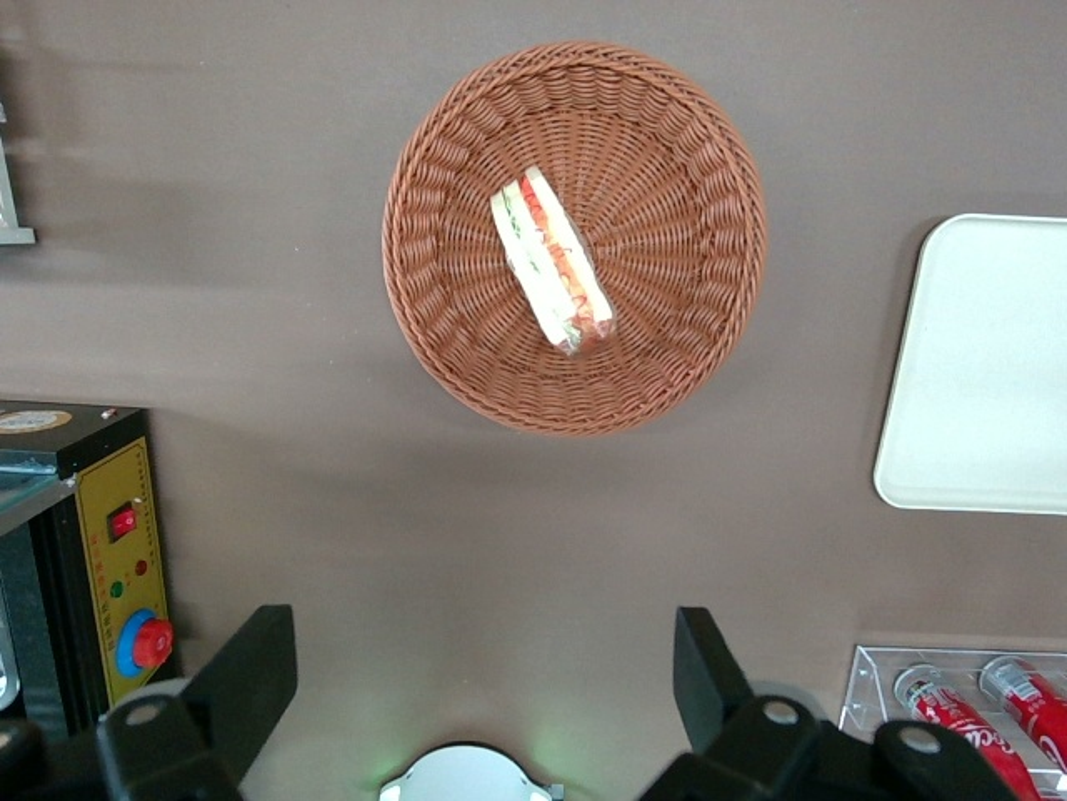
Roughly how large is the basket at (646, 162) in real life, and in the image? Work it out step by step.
True span ≈ 29.0 cm
Edges: (574, 42), (574, 434)
Apparent span = 434 - 42 = 392 px
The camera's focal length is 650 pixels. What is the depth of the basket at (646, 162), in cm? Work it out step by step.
Distance from the camera = focal length × true span / apparent span = 650 × 29.0 / 392 = 48.1 cm
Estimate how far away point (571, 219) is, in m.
0.52
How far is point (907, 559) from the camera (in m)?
0.63
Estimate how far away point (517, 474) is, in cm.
60.6
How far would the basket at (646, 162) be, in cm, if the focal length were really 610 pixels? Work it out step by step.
Distance from the camera = focal length × true span / apparent span = 610 × 29.0 / 392 = 45.1 cm
